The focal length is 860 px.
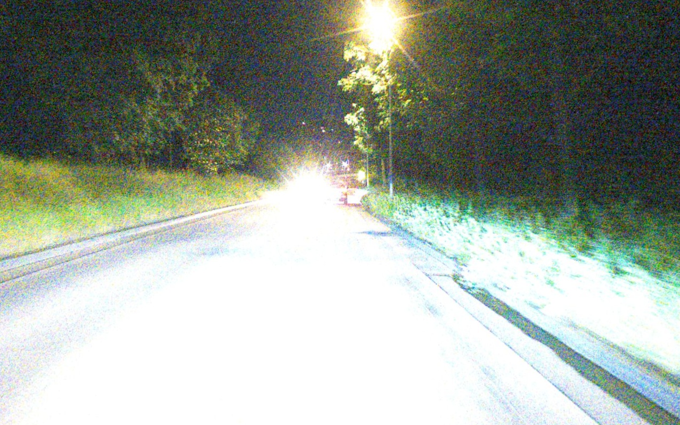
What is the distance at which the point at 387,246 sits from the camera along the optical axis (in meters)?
20.4

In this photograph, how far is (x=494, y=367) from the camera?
23.8ft

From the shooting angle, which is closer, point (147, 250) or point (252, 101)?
point (147, 250)

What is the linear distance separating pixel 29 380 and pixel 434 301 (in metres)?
5.76

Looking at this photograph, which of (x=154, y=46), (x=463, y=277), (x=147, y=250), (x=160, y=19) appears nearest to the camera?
(x=463, y=277)

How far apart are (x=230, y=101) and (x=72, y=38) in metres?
24.8

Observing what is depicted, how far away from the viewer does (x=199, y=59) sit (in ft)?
123

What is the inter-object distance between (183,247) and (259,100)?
43.2 metres

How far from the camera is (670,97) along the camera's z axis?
23.8 meters

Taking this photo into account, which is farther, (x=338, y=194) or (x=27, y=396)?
(x=338, y=194)

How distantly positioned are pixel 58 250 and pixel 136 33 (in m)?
19.3

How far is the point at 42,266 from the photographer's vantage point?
15.5 metres

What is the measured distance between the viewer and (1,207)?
616 inches

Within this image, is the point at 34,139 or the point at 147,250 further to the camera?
the point at 34,139

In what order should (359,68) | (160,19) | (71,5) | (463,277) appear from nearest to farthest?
1. (463,277)
2. (71,5)
3. (160,19)
4. (359,68)

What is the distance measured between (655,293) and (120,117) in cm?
2732

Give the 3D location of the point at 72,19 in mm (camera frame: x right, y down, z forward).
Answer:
(-9610, -6591, 30513)

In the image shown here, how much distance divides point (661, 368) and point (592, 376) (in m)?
0.71

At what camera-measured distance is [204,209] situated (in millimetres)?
39037

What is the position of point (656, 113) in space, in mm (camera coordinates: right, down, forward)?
(8913, -2677, 24229)

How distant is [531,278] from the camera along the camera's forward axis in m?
9.57

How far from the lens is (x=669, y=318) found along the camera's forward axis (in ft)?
22.0

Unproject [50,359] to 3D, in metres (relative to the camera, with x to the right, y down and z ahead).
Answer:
(-2.48, 1.20, 7.40)
